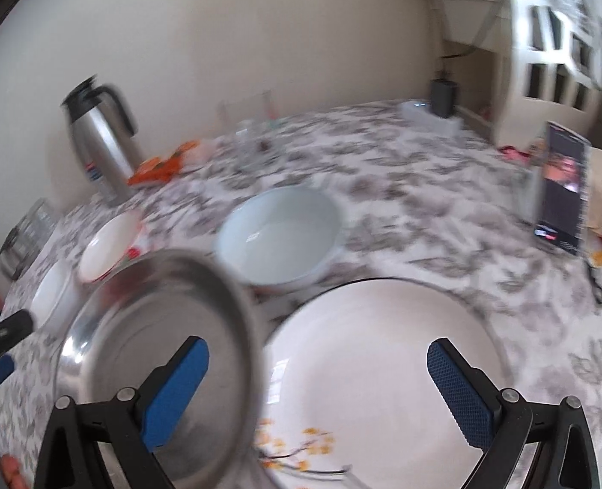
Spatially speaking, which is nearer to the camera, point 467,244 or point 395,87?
point 467,244

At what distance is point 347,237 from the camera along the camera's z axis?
26.9cm

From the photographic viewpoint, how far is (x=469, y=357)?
0.504ft

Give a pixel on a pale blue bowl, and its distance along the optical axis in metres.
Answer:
(281, 238), 0.255 metres

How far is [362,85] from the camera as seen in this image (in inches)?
20.48

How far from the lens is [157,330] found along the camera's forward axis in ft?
0.674

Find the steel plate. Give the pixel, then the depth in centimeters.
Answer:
[157,344], 19.7 centimeters

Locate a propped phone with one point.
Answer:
[561, 191]

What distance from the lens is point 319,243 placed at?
0.773 ft

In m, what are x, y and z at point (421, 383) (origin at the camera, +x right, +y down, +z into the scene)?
(0.089, 0.103, 0.161)

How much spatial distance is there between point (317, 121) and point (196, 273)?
0.402 metres

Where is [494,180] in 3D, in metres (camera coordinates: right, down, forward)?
(0.269, -0.096, 0.290)

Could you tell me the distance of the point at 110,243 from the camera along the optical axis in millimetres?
308

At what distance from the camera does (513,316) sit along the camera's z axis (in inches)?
6.77

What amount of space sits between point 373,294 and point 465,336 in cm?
8.2

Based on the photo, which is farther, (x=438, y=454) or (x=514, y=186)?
(x=514, y=186)

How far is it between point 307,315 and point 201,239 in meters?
0.189

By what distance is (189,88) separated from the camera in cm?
47.0

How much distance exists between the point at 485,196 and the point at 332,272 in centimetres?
22.4

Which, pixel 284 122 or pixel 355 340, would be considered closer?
pixel 355 340
